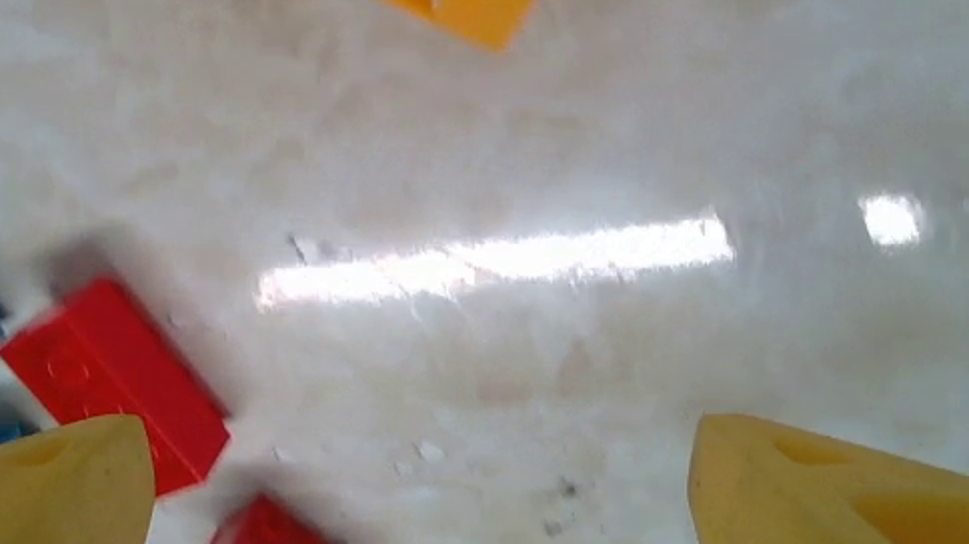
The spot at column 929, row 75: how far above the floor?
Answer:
Roughly 0.0 inches.
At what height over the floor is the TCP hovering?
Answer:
Roughly 4.0 inches.
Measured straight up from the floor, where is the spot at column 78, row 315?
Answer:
Roughly 0.7 inches.
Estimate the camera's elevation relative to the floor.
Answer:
Roughly 6.7 inches.
